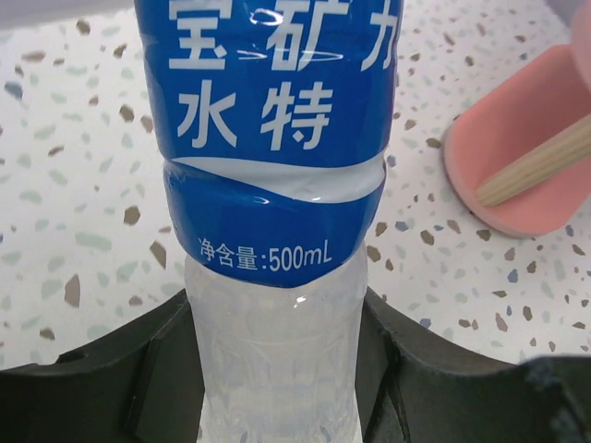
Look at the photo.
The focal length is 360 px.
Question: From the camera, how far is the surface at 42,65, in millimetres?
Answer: I'd say 362 millimetres.

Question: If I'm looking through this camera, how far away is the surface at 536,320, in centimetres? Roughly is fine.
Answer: About 40 centimetres.

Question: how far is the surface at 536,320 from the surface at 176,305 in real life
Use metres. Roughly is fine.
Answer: The distance is about 0.43 metres.

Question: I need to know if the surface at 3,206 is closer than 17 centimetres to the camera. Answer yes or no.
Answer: No

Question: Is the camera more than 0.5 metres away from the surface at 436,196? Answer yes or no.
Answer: No

